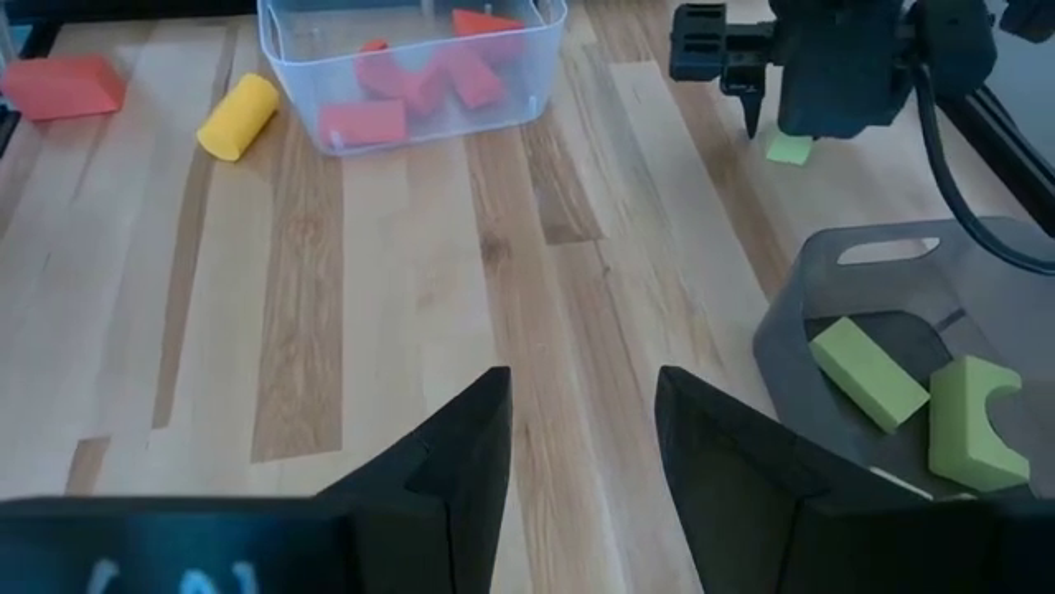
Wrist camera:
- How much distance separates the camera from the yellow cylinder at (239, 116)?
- 372 mm
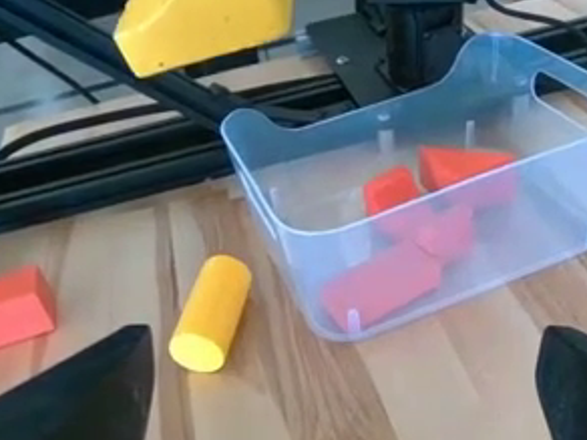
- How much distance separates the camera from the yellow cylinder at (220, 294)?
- 351 mm
